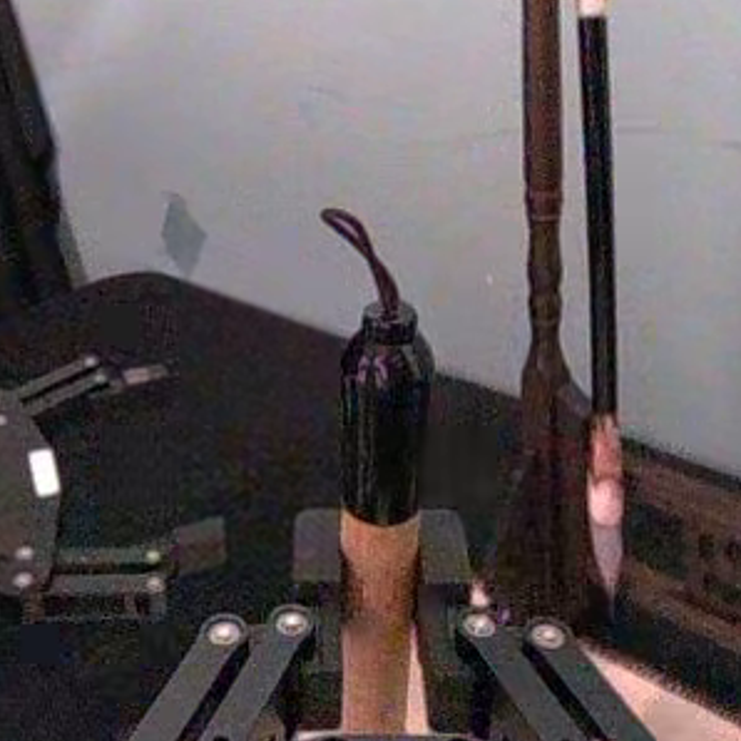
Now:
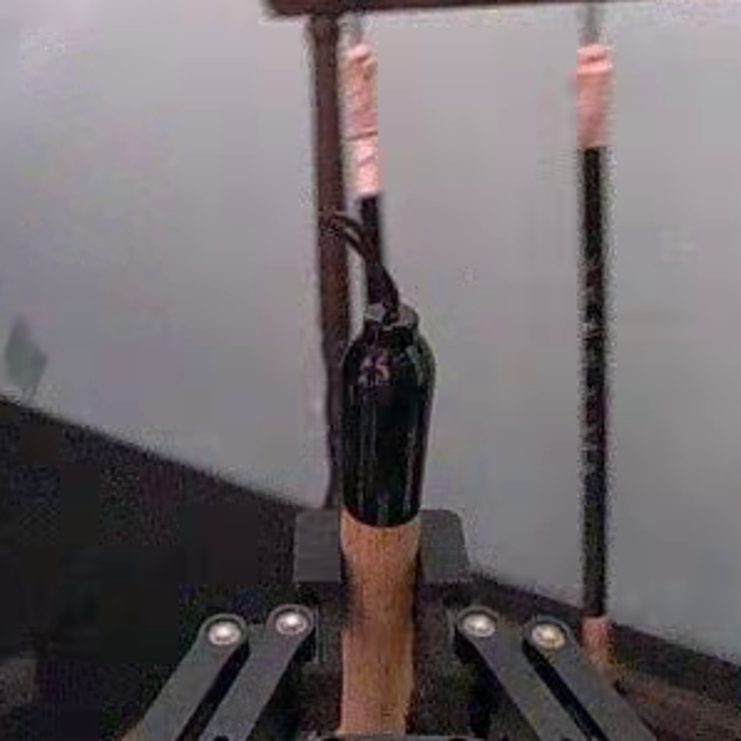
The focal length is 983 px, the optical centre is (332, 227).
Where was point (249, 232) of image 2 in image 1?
[418, 92]
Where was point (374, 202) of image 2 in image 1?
[597, 25]
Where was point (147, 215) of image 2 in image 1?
[307, 78]
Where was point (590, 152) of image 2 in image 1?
out of view
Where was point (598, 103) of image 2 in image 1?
out of view
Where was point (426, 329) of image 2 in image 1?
[616, 192]
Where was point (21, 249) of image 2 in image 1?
[175, 121]
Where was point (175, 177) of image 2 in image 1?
[337, 37]
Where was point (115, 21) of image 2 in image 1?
out of view
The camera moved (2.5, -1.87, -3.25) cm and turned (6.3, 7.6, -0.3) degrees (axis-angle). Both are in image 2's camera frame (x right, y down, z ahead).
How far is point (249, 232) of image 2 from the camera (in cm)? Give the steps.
Match in image 1: (418, 92)
Lens distortion: small
With the camera's turn undone = (418, 92) rotated by (-6.3, -7.6, 0.3) degrees = (287, 201)
Disparity in x = 287 - 249 = 38 px
Pixels from centre = 287 - 332 = -45 px
Depth = (focal length × move right - pixels from centre × move ahead) / disparity = (983 × 2.5 - (-45) × (-3.25)) / 38 = (2457.5 - 146.25) / 38 = 2311.25 / 38 = 60.8 cm
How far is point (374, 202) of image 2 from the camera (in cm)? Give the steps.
Match in image 1: (597, 25)
Lens distortion: small
With the camera's turn undone = (597, 25) rotated by (-6.3, -7.6, 0.3) degrees = (459, 140)
Disparity in x = 459 - 374 = 85 px
Pixels from centre = 459 - 332 = 127 px
Depth = (focal length × move right - pixels from centre × move ahead) / disparity = (983 × 2.5 - 127 × (-3.25)) / 85 = (2457.5 - (-412.75)) / 85 = 2870.25 / 85 = 33.8 cm
